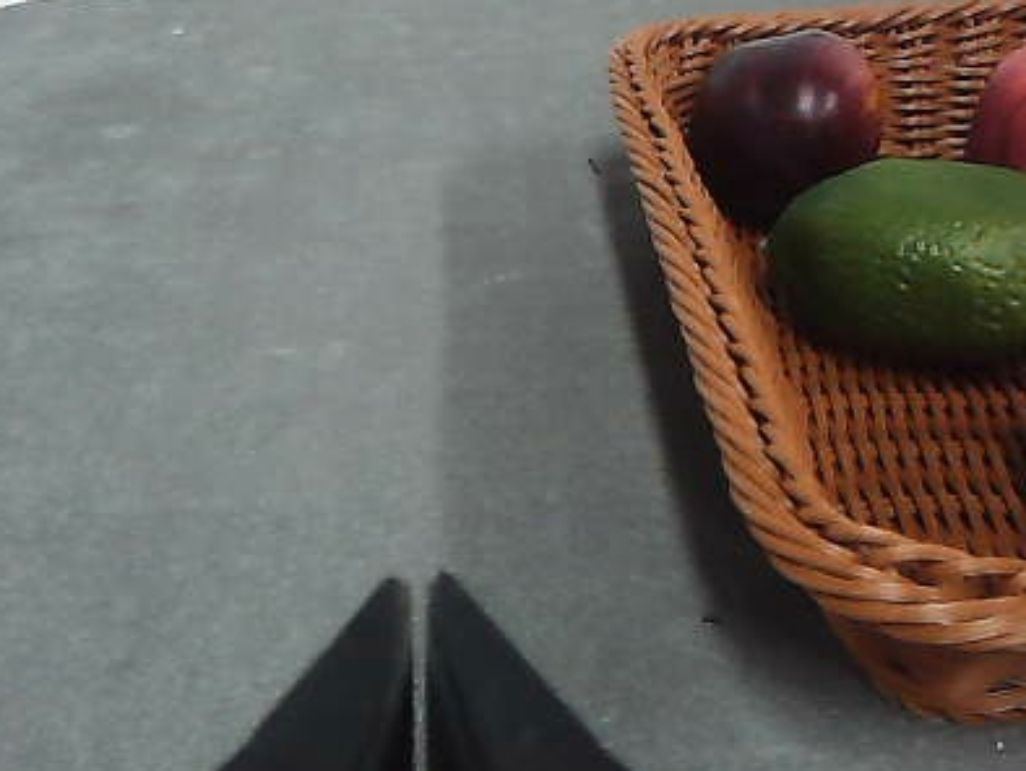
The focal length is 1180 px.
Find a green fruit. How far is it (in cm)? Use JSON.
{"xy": [954, 261], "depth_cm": 29.8}
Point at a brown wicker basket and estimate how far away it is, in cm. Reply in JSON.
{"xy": [884, 488], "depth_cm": 29.0}
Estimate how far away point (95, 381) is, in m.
0.367
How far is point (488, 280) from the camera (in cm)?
40.4
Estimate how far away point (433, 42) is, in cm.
61.0
